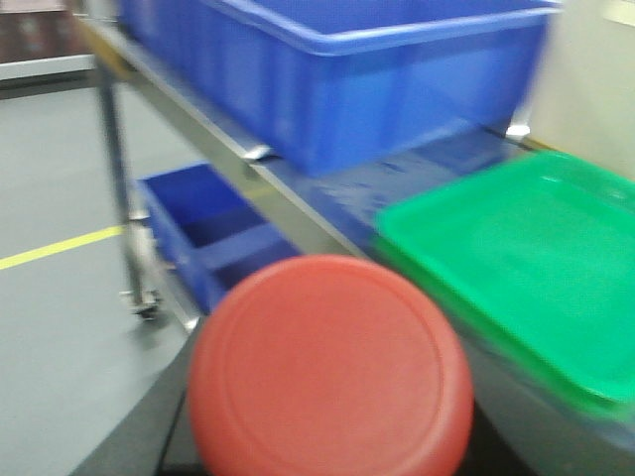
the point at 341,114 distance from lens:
528 millimetres
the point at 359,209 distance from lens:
512 millimetres
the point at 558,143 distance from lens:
672 millimetres
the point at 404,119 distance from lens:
601 millimetres
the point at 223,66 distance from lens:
629 millimetres
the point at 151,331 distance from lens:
1474 millimetres
